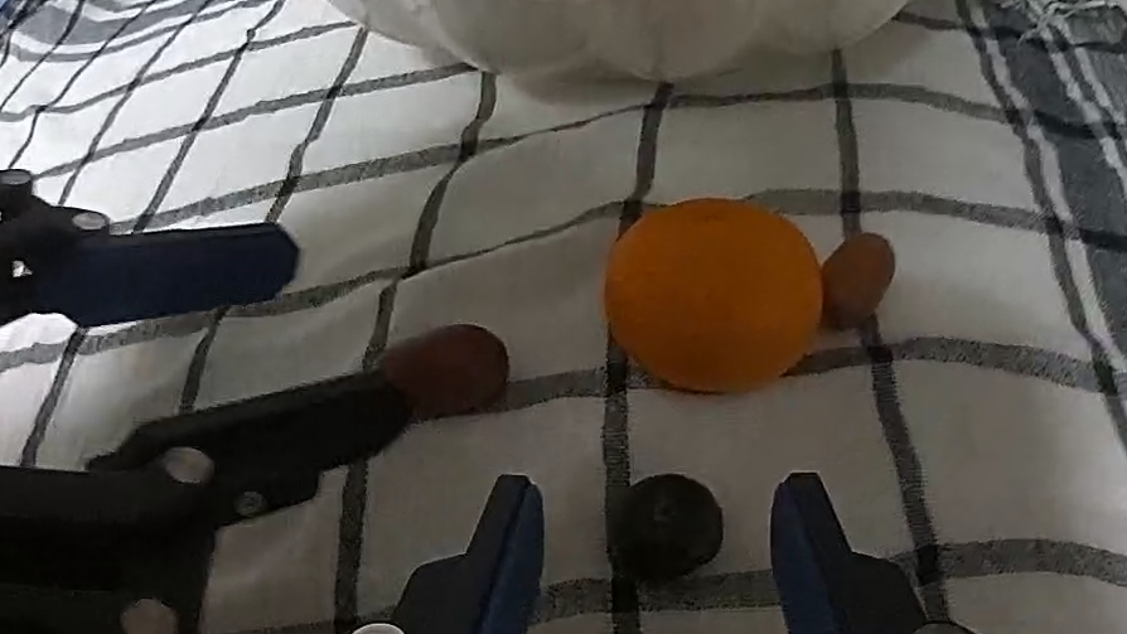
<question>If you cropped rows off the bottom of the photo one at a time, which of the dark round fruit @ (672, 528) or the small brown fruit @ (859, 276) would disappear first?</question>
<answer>The dark round fruit</answer>
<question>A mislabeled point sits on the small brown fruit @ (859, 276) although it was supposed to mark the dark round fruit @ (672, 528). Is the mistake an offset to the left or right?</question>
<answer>Right</answer>
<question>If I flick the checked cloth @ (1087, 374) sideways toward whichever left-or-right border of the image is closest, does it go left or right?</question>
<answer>Right</answer>
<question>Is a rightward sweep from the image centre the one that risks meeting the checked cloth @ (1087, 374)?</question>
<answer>Yes</answer>
